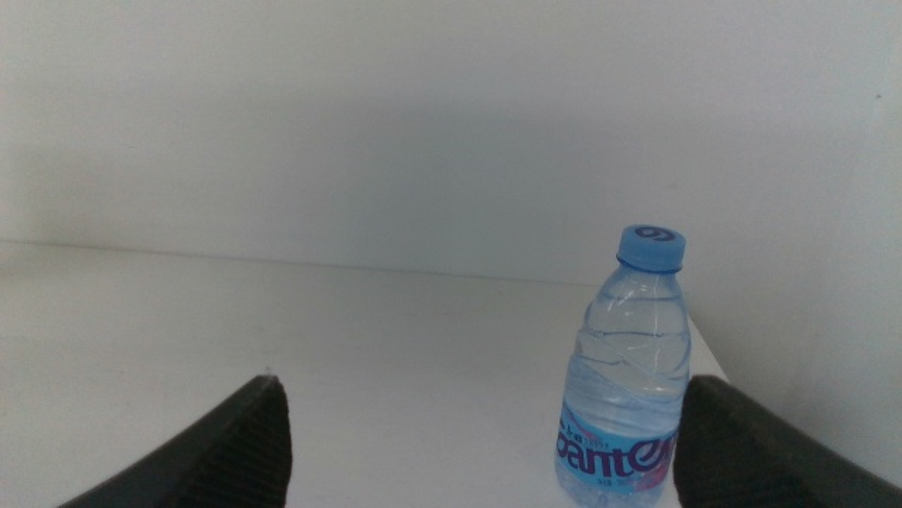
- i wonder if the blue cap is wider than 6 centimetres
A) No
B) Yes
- A)
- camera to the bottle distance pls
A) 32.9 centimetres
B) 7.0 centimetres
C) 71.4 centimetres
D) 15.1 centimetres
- A)
